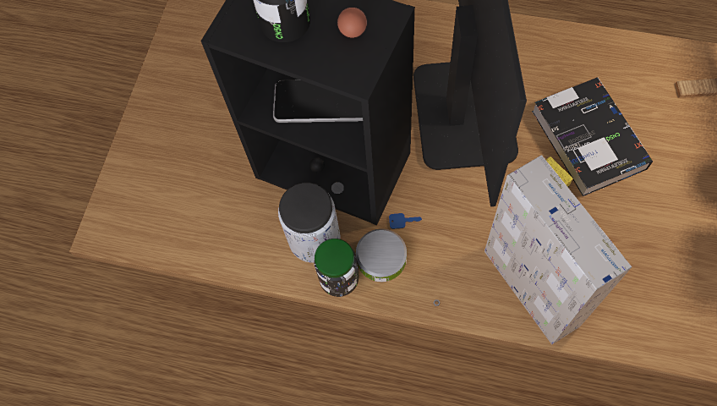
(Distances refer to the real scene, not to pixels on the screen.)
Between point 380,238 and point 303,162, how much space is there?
0.689ft

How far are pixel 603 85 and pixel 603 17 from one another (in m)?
1.036

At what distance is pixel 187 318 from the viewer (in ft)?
6.517

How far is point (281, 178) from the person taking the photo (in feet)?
4.435

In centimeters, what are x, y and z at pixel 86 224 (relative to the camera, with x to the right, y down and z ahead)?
(-48.0, 3.8, 134.5)

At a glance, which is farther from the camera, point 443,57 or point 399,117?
point 443,57

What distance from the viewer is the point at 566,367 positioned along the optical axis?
6.197 feet

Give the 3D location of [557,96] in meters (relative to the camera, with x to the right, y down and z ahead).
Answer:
(0.357, -0.192, 1.366)

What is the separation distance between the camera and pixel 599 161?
4.299 ft

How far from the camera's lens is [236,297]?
6.571ft

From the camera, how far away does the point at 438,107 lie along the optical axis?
1394mm

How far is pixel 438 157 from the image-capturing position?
1.353 meters

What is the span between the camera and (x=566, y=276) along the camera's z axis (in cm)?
101.3

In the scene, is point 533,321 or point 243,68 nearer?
point 243,68

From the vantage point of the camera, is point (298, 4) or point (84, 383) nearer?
point (298, 4)

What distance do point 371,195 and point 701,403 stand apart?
113.9 centimetres

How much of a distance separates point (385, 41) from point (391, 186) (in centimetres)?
38.8

